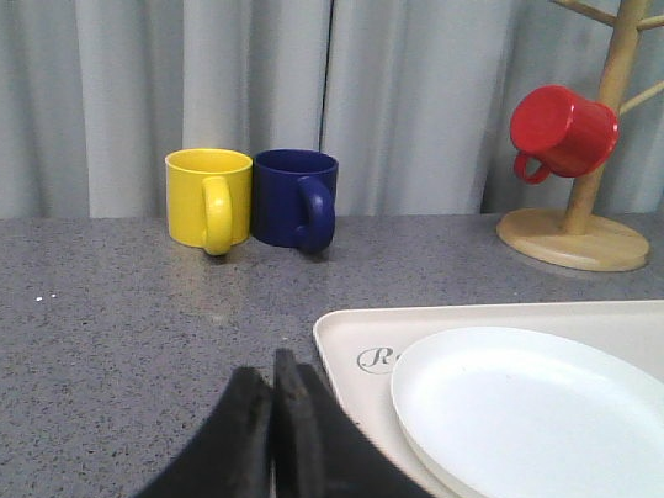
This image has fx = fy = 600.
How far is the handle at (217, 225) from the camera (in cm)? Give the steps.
Physical span ≈ 7.4 cm
Edge pixels: (217, 176), (217, 254)
Span in the image = 254 - 176 = 78 px
Distance from the camera = focal length * physical span / span in the image = 600 * 7.4 / 78 = 56.9 cm
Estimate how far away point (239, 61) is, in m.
0.633
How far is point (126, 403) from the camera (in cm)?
39.2
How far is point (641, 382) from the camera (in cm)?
40.3
